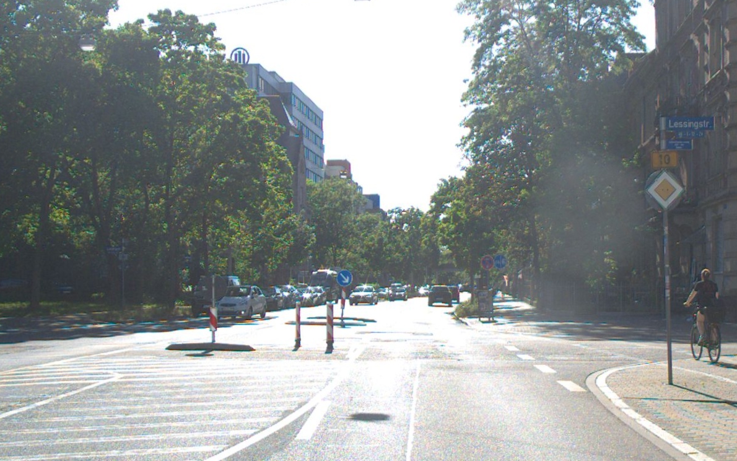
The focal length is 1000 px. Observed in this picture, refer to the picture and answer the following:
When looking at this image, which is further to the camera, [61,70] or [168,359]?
[61,70]

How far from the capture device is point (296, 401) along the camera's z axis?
41.5ft

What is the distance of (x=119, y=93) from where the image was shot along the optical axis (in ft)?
147

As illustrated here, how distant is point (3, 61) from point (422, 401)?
130 feet

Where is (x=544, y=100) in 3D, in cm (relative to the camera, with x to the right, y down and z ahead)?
(920, -645, 5204)

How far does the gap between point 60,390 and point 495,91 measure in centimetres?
4208

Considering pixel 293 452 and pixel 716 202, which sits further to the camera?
pixel 716 202

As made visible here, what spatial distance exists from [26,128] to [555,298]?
2666cm

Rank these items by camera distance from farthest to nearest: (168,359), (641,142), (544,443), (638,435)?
1. (641,142)
2. (168,359)
3. (638,435)
4. (544,443)

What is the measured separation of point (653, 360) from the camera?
19.5 meters

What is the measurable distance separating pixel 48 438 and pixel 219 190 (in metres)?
41.6

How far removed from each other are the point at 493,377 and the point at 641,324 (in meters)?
18.5

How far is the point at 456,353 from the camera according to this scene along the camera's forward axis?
20.9 meters

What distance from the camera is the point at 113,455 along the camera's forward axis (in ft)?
28.6

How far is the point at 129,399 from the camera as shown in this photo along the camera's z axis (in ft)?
41.9

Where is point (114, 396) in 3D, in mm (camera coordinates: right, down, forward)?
(-3255, 2037, 13008)

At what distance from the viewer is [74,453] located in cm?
878

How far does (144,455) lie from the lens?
8.72 meters

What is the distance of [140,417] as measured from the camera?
11113 mm

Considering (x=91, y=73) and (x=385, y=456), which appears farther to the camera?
(x=91, y=73)

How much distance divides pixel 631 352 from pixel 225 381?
392 inches

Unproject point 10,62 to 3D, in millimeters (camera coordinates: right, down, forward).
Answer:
(-16675, -7471, 48323)

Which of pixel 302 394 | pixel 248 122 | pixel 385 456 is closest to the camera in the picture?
pixel 385 456
